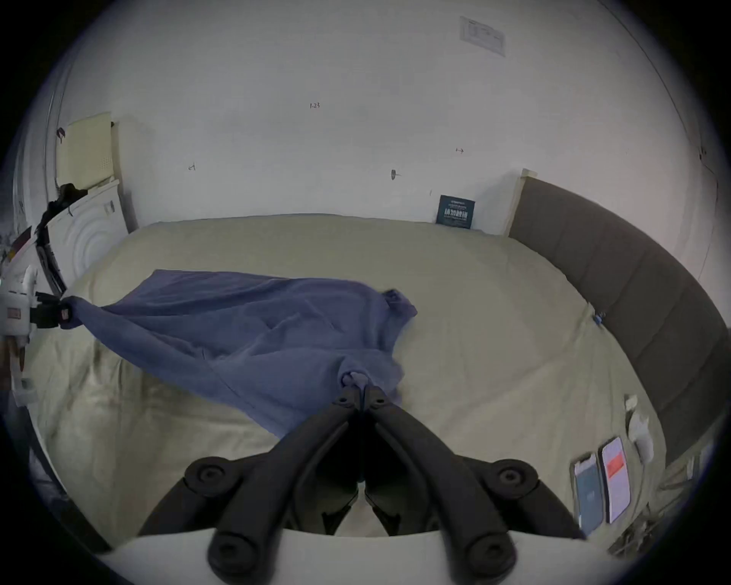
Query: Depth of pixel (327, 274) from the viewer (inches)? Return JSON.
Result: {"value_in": 18.7}
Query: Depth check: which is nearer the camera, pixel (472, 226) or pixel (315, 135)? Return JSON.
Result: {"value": "pixel (315, 135)"}
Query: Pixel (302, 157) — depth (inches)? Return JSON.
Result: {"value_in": 30.1}
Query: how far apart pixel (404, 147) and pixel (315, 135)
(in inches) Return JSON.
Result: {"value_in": 14.4}
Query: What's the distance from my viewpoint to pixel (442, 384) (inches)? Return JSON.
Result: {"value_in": 10.7}
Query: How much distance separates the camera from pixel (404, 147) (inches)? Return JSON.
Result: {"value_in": 29.3}
